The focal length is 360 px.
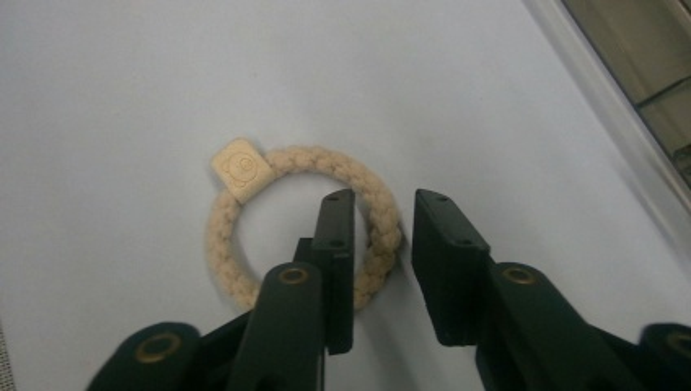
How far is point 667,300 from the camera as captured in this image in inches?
4.47

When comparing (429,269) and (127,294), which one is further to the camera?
(127,294)

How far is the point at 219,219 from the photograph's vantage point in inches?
4.30

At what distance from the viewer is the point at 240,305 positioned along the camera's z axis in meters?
0.105

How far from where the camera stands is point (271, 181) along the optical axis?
11.3cm

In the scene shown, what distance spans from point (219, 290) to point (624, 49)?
159mm

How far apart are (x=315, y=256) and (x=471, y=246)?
3.1 cm

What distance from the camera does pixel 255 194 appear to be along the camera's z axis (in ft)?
0.368

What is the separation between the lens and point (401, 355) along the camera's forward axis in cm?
10.5

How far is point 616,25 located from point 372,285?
12.4 centimetres

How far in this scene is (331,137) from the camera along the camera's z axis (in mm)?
121

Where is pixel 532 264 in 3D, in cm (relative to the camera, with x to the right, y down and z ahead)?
(6.0, 2.2, 11.4)

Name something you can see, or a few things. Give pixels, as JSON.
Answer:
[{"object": "cream braided rope ring", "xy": [237, 261]}]

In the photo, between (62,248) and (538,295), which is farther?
(62,248)

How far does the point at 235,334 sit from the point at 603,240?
119 mm

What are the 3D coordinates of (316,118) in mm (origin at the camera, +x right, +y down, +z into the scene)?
(-10, -27, 123)

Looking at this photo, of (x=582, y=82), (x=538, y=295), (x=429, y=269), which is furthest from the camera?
(x=582, y=82)

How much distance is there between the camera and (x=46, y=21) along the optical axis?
0.127 meters
